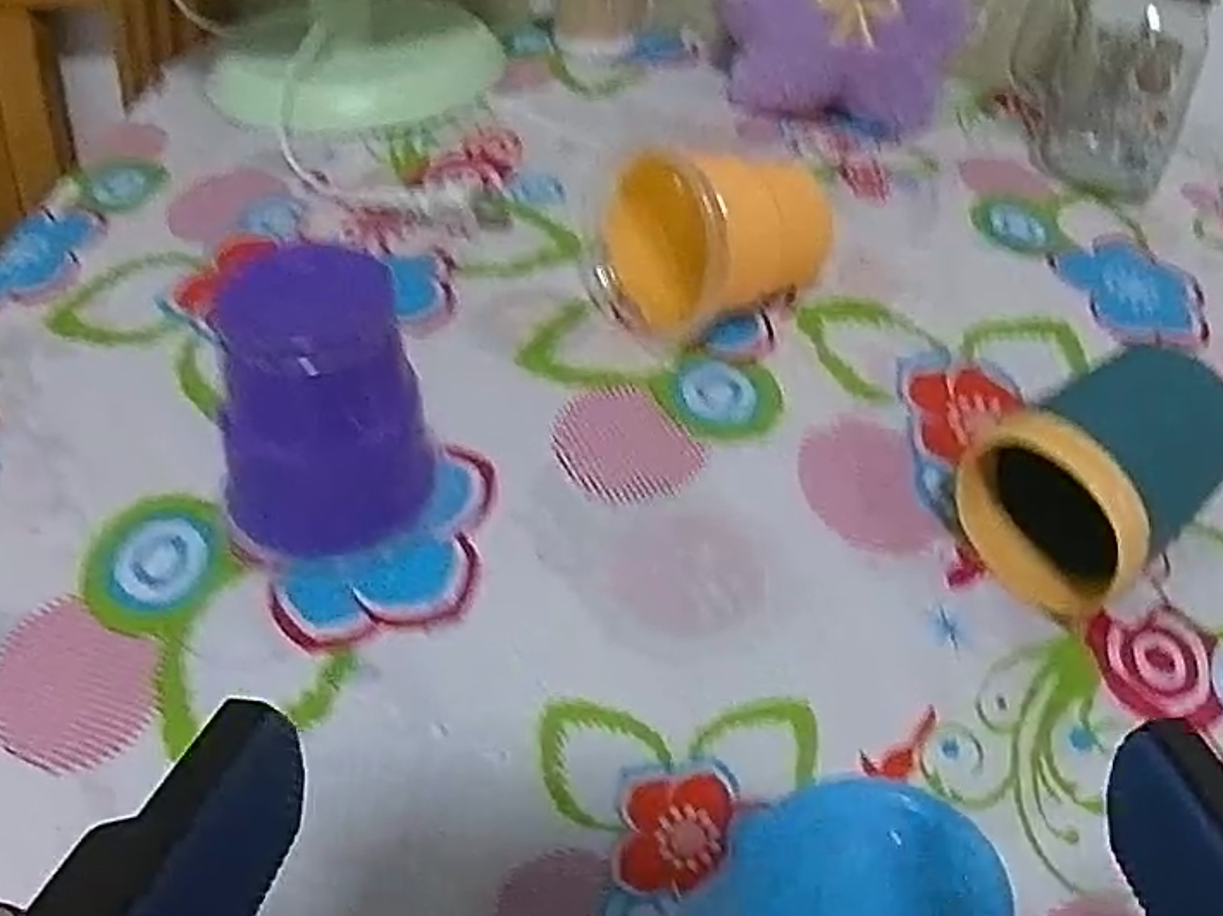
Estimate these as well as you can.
If this image were rotated a full 360 degrees, on which side of the purple cup at 319,424 would the orange cup at 672,253 be, right or left? right
Suppose this picture is shown in a mirrored, selfie-style preview. Does the orange cup at 672,253 appear on the right or left side of the purple cup at 319,424? left
